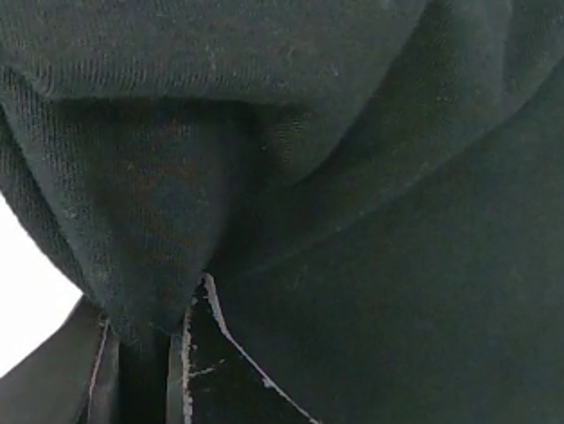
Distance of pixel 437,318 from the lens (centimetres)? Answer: That's 16.4 centimetres.
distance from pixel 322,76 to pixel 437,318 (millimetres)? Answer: Close to 75 millimetres.
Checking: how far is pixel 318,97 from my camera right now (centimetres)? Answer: It's 11.4 centimetres away.
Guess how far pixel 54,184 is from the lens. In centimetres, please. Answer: Pixel 54,184 sits about 9.8 centimetres away.
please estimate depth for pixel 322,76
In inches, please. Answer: Roughly 4.4 inches from the viewpoint.
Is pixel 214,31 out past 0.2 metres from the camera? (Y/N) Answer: N
